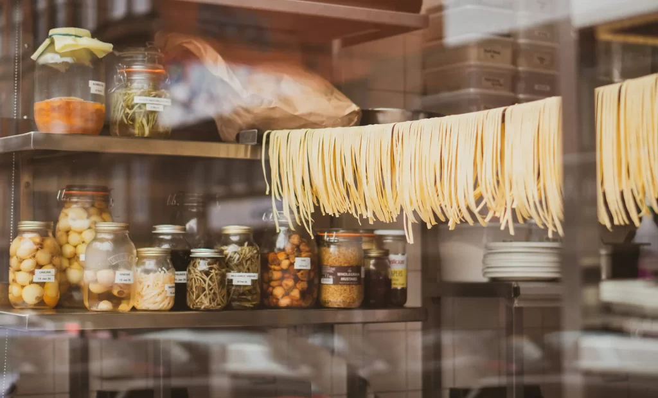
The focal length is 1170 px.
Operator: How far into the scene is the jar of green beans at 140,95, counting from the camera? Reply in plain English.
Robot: Close to 2.66 m.
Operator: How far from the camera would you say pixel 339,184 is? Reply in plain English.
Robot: Around 2.55 m.
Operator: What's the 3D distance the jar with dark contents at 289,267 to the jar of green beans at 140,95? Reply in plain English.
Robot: Just about 0.53 m.
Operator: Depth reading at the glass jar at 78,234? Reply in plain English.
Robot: Its depth is about 2.66 m.
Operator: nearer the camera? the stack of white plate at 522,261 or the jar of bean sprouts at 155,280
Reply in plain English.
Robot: I'd say the jar of bean sprouts.
